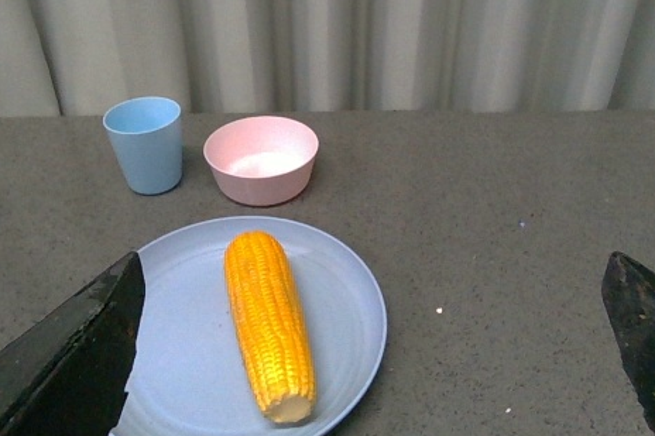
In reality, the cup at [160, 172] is 6.7 centimeters wide.
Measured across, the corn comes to 4.6 centimeters.
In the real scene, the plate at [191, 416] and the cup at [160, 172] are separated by 26.8 centimeters, point to point.
